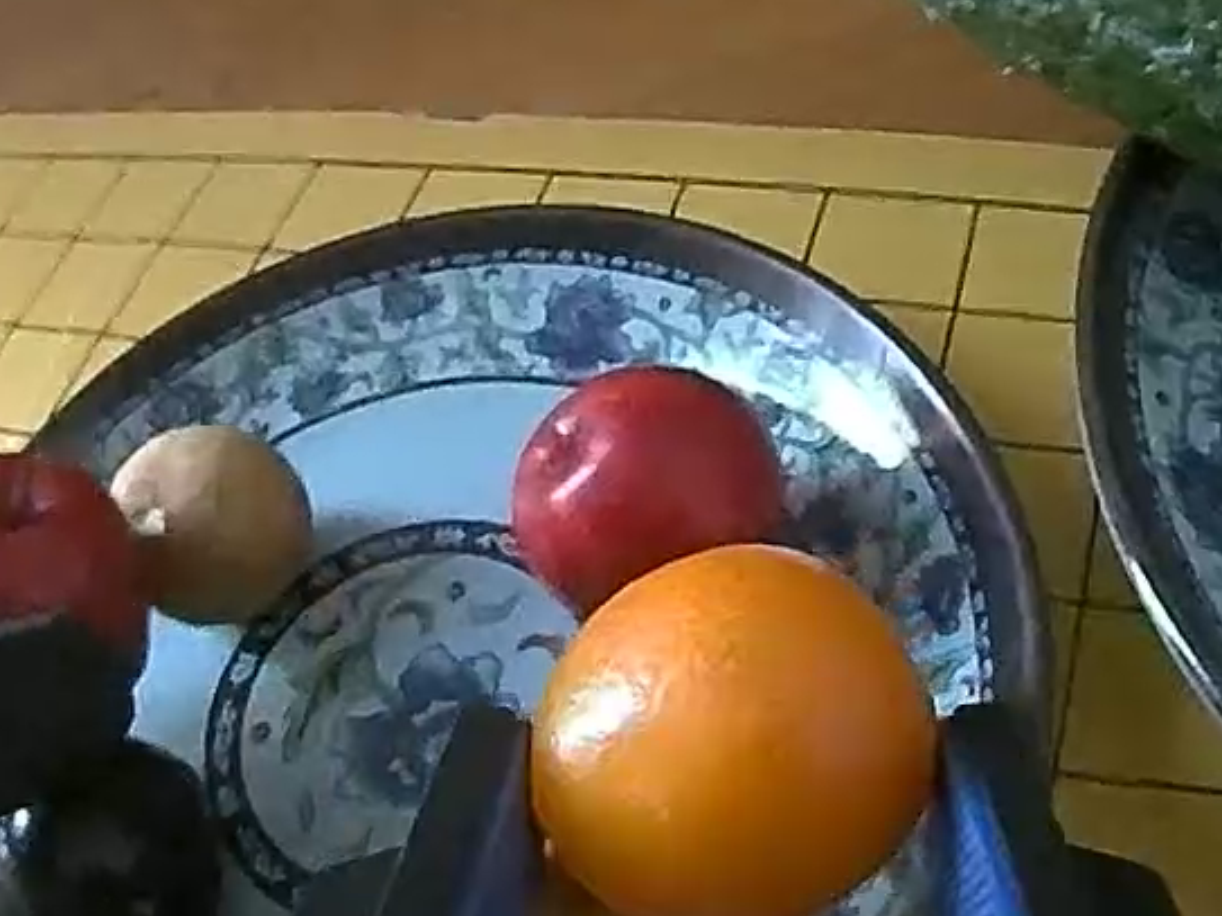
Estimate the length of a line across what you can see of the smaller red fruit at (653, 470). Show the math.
Real size ≈ 3.0 cm
Opposite edges: (509, 525), (764, 429)
Size in pixels = √((764 − 509)² + (525 − 429)²) = 272 px
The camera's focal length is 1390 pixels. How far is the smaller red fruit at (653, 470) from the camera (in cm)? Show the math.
Depth = focal length × real size ÷ size in pixels = 1390 × 3.0 ÷ 272 = 15.3 cm
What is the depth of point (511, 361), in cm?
19.3
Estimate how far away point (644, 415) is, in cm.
14.7
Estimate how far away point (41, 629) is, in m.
0.124
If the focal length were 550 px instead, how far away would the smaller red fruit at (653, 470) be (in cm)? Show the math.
Depth = focal length × real size ÷ size in pixels = 550 × 3.0 ÷ 272 = 6.1 cm
